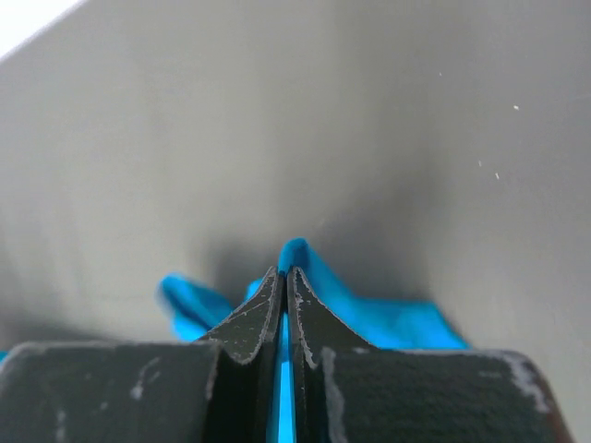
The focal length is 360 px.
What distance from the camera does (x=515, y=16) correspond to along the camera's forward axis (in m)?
0.143

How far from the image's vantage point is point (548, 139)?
0.475 ft

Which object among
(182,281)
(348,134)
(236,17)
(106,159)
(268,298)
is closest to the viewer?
(268,298)

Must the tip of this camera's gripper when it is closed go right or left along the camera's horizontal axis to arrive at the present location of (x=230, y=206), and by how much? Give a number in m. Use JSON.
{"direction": "left", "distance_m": 0.038}

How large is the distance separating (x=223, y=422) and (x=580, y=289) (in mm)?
169

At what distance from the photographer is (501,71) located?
0.148m

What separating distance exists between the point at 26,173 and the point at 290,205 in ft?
0.988

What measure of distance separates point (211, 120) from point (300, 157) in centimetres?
6.8

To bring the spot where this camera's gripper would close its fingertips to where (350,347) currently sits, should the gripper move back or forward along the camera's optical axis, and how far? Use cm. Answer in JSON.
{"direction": "back", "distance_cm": 7.6}

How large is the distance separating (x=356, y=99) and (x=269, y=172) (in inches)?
2.55

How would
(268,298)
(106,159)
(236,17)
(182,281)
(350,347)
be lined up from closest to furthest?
(350,347), (268,298), (236,17), (182,281), (106,159)

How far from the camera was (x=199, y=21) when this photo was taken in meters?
0.219

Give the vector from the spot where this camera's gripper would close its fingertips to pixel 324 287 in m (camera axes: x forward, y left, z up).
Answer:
(0.043, -0.019, -0.013)

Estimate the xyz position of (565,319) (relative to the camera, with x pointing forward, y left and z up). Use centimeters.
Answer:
(15.2, -11.5, -4.1)

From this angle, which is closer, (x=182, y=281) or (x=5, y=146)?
(x=182, y=281)

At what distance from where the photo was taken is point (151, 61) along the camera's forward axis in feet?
0.800

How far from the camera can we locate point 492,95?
0.152 metres

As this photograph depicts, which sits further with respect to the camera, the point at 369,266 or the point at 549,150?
the point at 369,266

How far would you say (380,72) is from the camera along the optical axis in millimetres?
172

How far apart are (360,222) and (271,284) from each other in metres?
0.087

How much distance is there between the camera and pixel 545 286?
154 millimetres

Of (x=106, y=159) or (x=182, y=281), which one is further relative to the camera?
(x=106, y=159)

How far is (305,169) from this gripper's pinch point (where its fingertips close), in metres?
0.073

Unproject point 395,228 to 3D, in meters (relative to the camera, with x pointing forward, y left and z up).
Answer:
(0.182, -0.050, -0.002)

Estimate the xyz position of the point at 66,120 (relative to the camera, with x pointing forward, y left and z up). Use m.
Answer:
(0.304, 0.194, 0.088)

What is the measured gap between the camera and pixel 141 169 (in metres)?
0.267

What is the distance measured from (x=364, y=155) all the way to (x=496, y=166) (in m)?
0.060
